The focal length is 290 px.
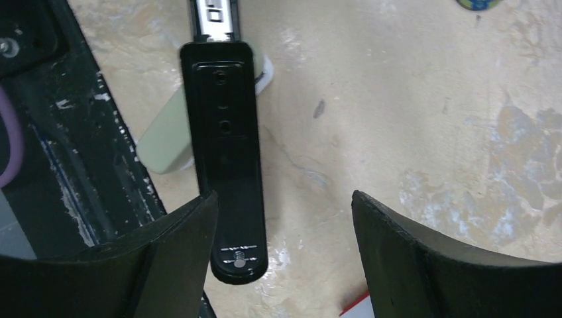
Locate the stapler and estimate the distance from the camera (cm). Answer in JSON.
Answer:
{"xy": [225, 152], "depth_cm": 15.2}

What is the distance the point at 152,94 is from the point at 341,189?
15.9cm

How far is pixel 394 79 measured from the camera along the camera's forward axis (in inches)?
8.10

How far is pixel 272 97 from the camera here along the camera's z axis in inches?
8.32

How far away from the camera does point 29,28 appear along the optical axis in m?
0.203

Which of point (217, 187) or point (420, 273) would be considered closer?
point (420, 273)

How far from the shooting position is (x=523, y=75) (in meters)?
0.202

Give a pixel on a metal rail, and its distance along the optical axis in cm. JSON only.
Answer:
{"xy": [213, 16], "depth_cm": 13.2}

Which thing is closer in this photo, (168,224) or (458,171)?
(168,224)

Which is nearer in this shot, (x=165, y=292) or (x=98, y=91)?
(x=165, y=292)

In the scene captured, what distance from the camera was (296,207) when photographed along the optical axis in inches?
8.74

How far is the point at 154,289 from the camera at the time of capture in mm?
76

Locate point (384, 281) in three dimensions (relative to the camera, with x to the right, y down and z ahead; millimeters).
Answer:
(35, 43, 102)

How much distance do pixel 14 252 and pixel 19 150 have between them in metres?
0.089

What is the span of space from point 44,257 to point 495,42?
1.240 ft

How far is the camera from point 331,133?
0.699 feet

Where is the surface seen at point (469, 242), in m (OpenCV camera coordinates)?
(0.141, 0.061, 0.220)

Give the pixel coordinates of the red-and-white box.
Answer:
[354,309]

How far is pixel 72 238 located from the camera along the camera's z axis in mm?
224

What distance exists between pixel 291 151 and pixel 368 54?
0.290 feet
